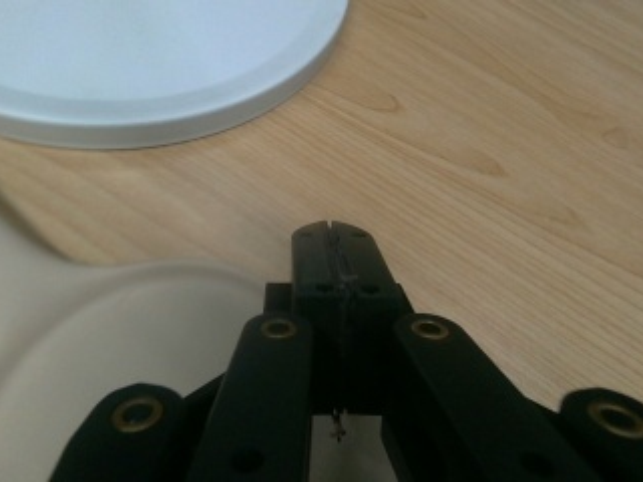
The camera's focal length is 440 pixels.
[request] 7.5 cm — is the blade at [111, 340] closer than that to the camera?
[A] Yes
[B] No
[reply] B
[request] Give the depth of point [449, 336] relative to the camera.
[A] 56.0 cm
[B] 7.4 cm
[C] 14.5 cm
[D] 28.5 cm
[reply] B
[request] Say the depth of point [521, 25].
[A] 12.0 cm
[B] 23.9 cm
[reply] B
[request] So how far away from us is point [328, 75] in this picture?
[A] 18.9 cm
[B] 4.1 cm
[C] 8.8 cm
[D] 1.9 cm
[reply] A
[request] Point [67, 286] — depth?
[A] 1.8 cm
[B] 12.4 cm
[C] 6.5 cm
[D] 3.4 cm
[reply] B
